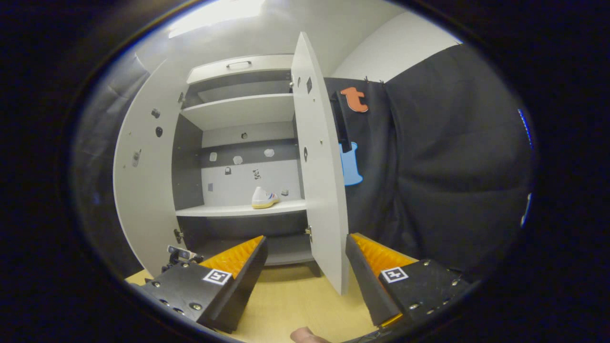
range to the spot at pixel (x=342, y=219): 21.5 centimeters
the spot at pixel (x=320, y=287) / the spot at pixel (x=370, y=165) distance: 86.6 centimeters
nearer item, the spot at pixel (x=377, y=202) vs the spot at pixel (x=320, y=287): the spot at pixel (x=320, y=287)
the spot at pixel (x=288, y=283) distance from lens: 39.6 centimeters
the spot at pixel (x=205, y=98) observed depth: 58.7 centimeters
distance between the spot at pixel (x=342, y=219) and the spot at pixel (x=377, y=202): 88.8 centimeters
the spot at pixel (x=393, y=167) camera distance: 100.5 centimeters
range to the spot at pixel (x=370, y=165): 96.8 centimeters
